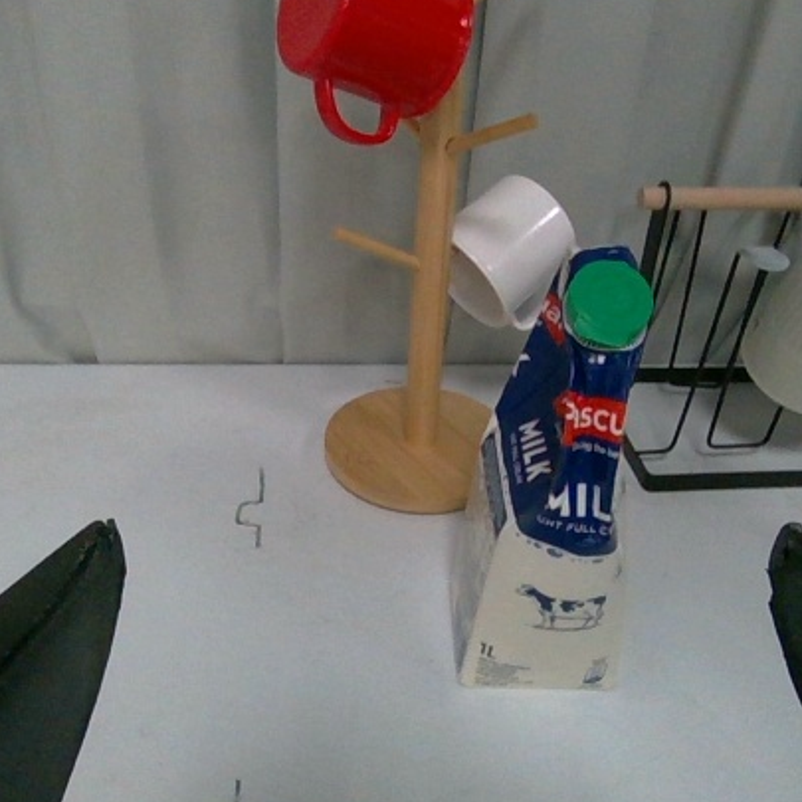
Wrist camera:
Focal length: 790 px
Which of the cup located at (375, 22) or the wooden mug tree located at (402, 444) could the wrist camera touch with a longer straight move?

The wooden mug tree.

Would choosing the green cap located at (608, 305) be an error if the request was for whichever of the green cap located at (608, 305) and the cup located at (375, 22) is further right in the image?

No.

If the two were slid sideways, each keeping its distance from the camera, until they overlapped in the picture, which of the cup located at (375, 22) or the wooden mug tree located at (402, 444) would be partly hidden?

The wooden mug tree.

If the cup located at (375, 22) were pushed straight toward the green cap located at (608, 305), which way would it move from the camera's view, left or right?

Right.

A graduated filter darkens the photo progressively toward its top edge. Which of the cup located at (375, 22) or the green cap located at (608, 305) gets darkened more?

The cup.

